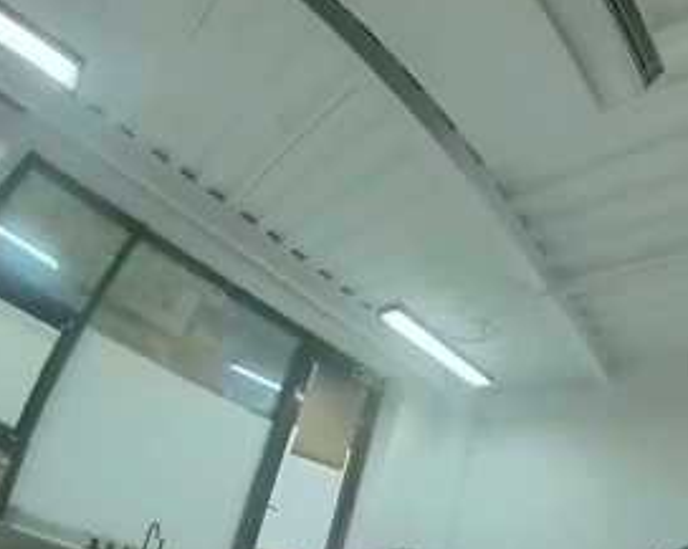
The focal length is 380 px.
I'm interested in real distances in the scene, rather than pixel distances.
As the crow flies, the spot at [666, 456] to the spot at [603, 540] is 83cm.
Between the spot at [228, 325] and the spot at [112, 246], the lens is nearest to the spot at [112, 246].
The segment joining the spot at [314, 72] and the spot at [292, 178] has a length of 73cm.
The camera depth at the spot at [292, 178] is 244cm.
